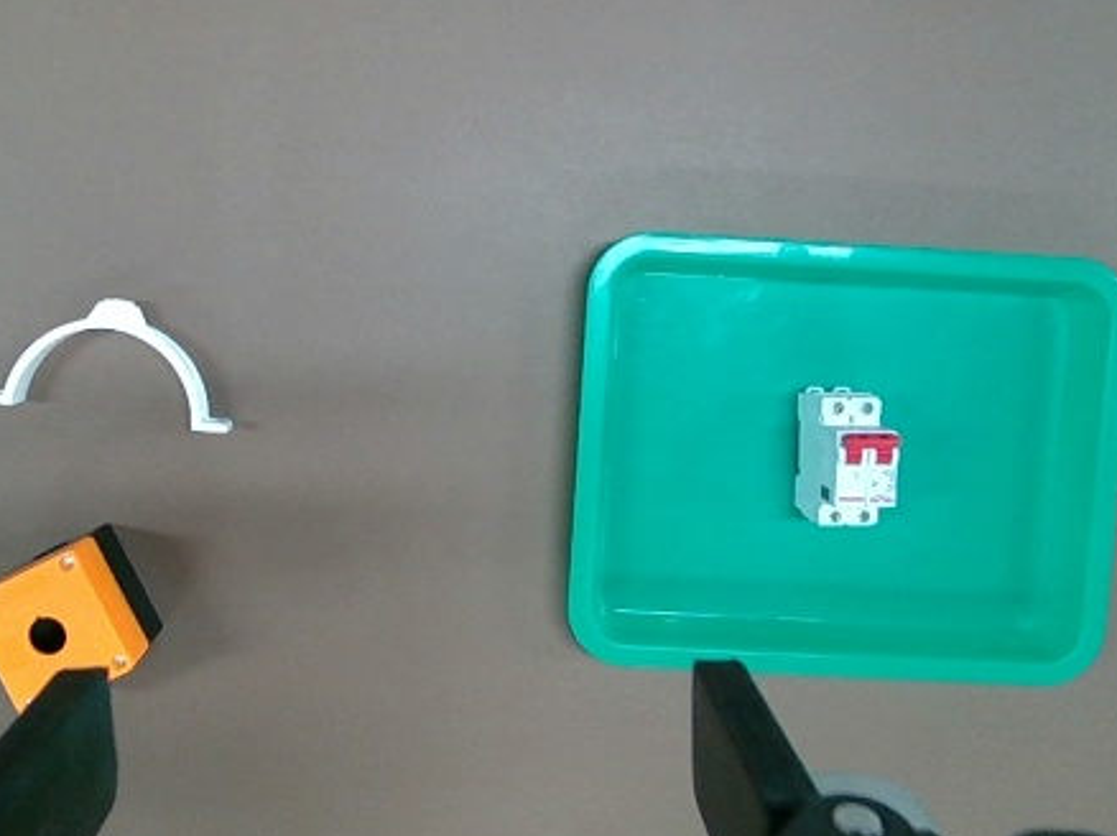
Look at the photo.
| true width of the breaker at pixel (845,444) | 60 millimetres |
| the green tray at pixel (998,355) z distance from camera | 617 millimetres |
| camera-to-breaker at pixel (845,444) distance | 550 millimetres |
